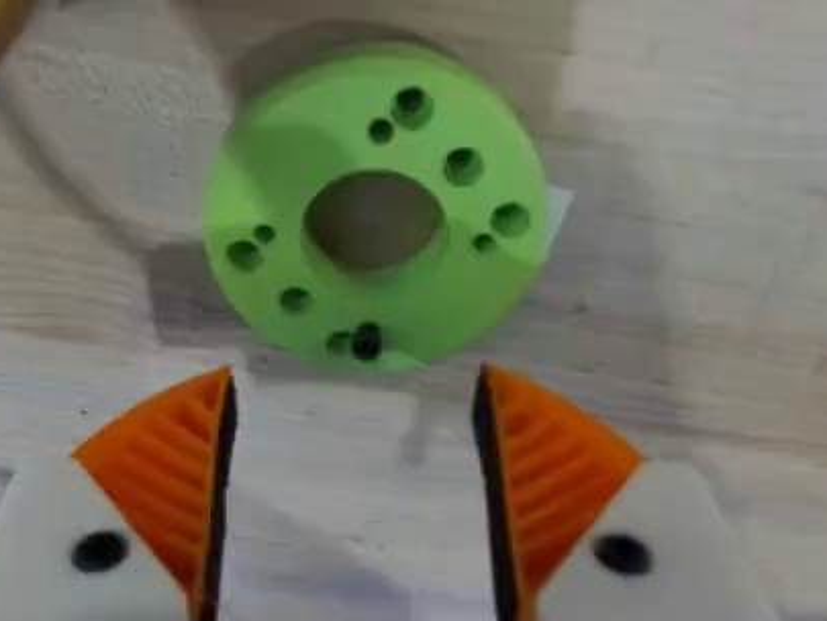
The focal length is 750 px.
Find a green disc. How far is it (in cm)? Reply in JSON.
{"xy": [384, 111], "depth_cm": 17.2}
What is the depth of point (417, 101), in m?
0.177
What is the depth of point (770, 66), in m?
0.186
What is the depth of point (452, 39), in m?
0.182
